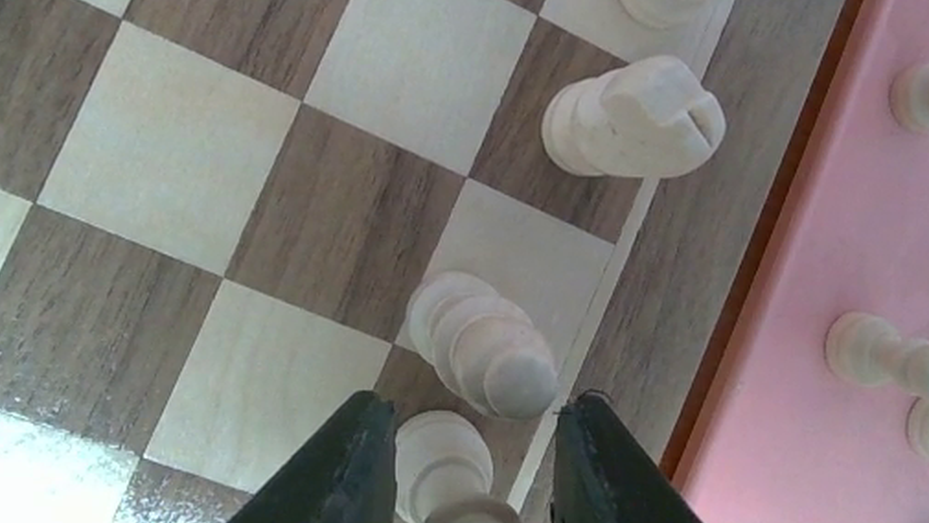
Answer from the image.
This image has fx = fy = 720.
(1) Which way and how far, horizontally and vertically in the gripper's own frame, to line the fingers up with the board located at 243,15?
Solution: It's 3.8cm left and 4.6cm up.
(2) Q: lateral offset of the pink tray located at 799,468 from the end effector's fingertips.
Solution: I'd say 7.2cm right.
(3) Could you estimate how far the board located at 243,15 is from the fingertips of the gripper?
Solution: roughly 7.3cm
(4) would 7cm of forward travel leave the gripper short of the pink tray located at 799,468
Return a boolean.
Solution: false
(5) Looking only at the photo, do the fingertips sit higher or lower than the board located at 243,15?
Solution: In the photo, the fingertips appear lower than the board located at 243,15.
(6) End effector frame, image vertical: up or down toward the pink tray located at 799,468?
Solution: Down in the wrist-cam view.
